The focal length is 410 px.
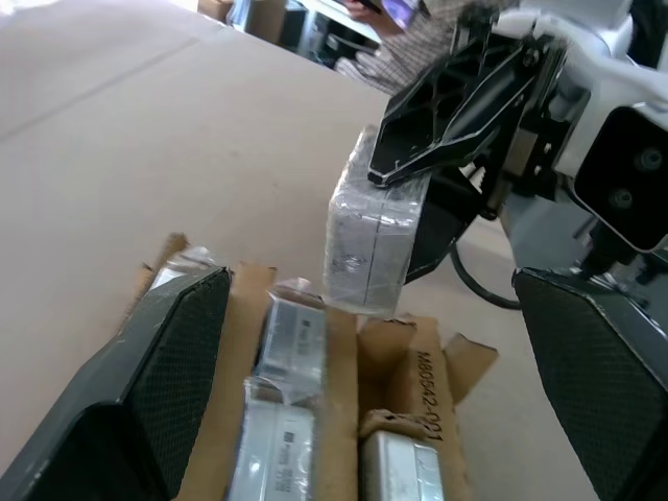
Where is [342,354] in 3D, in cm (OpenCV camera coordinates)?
(0.3, 4.5, 18.2)

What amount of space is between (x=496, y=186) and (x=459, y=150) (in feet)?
0.189

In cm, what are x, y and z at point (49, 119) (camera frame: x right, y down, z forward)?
(-21.7, -10.0, 30.7)

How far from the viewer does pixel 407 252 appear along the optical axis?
0.111m

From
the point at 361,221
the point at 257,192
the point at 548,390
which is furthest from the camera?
the point at 257,192

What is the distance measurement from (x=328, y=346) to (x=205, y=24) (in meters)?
0.606

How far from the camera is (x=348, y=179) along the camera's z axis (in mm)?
114

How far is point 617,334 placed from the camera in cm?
6.5

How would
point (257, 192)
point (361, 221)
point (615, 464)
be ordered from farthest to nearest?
point (257, 192), point (361, 221), point (615, 464)

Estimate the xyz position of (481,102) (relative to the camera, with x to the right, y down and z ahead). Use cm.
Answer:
(4.1, -4.2, 11.5)

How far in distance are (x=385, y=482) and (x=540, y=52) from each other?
150 millimetres

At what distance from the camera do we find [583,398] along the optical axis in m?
0.072

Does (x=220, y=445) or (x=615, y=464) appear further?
(x=220, y=445)

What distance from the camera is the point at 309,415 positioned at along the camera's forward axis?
147 mm

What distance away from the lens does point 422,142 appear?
11.1cm

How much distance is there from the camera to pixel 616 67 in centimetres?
14.2

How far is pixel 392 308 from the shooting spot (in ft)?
0.411

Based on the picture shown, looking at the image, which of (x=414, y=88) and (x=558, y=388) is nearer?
(x=558, y=388)

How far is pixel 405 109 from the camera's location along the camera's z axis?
0.114m

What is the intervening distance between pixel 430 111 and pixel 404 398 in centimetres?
12.5

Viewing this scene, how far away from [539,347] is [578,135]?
0.307 feet

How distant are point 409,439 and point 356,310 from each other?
6.4 centimetres
